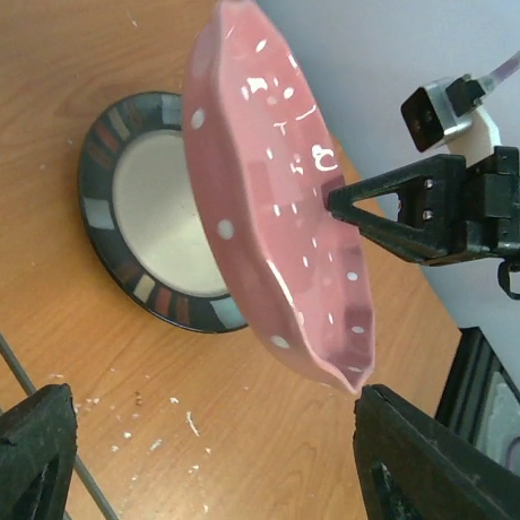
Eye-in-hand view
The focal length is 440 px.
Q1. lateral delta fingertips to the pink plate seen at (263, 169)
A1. right 2.8 centimeters

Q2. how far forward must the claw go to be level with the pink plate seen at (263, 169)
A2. around 17.5 centimeters

